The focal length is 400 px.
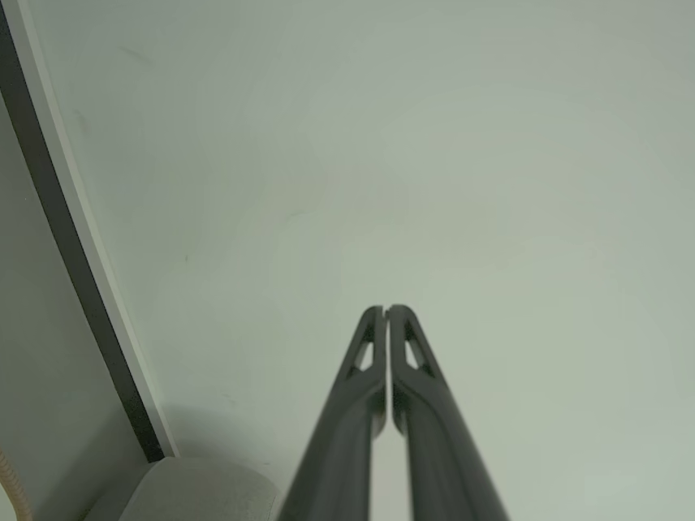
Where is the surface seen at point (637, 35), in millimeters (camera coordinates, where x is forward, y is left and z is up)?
(461, -353, 276)

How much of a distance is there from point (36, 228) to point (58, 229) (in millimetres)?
30

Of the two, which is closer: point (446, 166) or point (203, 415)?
point (446, 166)

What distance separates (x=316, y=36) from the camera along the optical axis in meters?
0.496

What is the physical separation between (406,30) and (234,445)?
2.636 feet

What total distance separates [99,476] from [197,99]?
26.48 inches

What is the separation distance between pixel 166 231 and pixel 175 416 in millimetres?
405

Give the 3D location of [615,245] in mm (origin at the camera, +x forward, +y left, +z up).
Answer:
(572, -407, 24)

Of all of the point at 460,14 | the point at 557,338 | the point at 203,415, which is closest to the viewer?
the point at 460,14

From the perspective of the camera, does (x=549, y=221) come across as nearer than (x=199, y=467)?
Yes

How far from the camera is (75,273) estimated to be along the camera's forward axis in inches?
26.13

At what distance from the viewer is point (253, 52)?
1.673 ft

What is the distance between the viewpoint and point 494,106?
510 millimetres

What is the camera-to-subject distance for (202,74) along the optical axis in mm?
526

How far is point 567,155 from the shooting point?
527 mm

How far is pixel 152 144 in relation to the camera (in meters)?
0.569

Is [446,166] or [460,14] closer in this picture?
[460,14]

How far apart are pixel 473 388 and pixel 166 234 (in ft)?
1.918

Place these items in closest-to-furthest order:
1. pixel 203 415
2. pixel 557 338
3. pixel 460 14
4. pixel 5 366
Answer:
1. pixel 460 14
2. pixel 5 366
3. pixel 557 338
4. pixel 203 415

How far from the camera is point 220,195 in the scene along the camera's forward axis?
592 millimetres

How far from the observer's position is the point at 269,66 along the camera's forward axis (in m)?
0.514

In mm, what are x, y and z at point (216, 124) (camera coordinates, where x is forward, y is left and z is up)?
(550, 173, 181)

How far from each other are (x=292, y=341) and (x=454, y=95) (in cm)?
46.0
